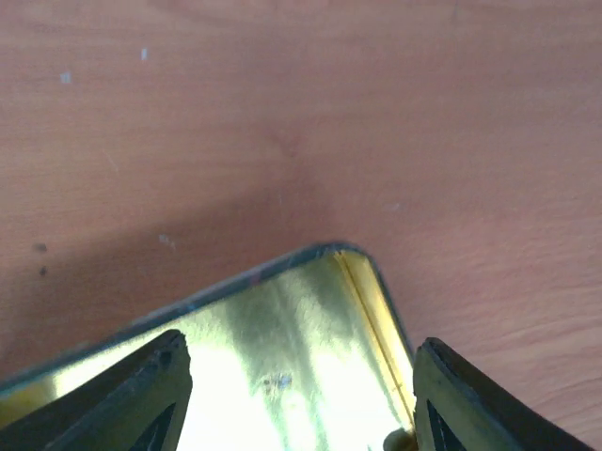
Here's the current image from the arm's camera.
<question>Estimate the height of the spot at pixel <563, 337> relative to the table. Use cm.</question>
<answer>0.0</answer>
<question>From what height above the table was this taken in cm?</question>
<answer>16.7</answer>
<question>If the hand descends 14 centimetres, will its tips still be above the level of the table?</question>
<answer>no</answer>
